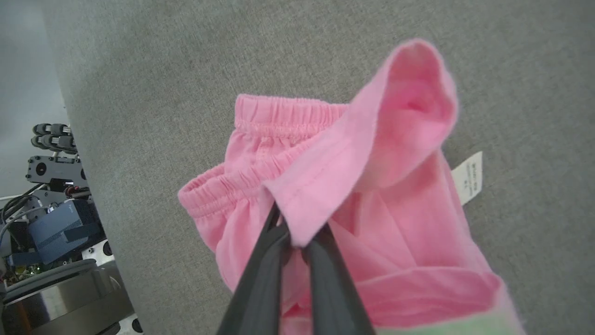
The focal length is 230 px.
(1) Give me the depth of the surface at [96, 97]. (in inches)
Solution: 7.4
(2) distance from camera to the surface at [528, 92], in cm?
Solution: 14.7
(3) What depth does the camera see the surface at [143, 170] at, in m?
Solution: 0.175
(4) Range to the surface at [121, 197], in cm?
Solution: 18.1
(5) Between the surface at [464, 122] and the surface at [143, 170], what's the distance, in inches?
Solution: 9.0
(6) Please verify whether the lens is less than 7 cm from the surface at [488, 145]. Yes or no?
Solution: No.
